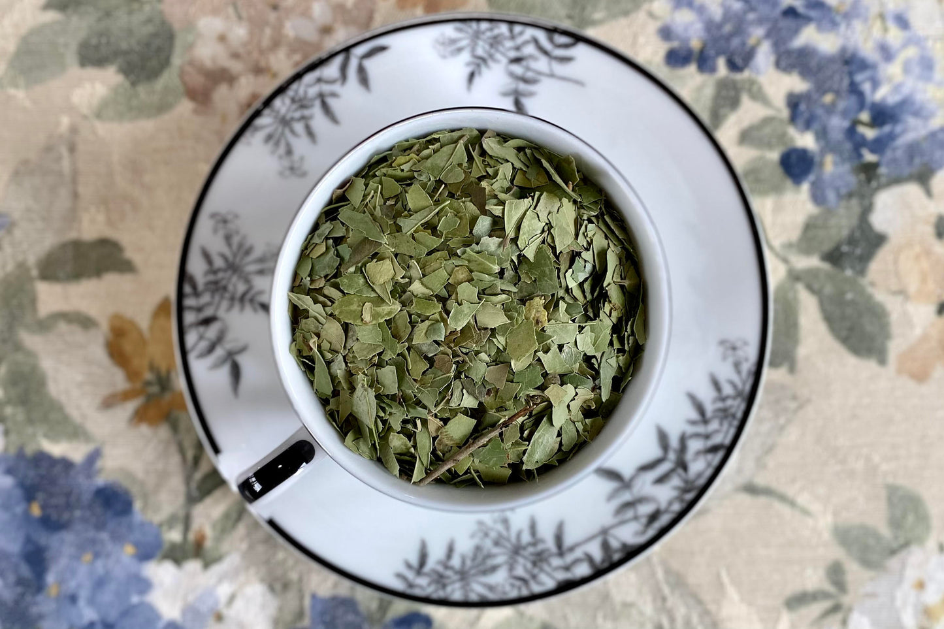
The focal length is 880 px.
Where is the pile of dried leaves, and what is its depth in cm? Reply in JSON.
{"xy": [467, 309], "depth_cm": 19.4}
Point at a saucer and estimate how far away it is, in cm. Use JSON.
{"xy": [695, 288], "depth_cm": 23.7}
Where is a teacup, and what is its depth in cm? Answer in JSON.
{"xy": [470, 493], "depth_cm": 20.5}
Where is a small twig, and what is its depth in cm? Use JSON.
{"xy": [474, 446], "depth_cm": 20.1}
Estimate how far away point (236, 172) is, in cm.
24.0
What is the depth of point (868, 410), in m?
0.279
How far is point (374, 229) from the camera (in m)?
0.200
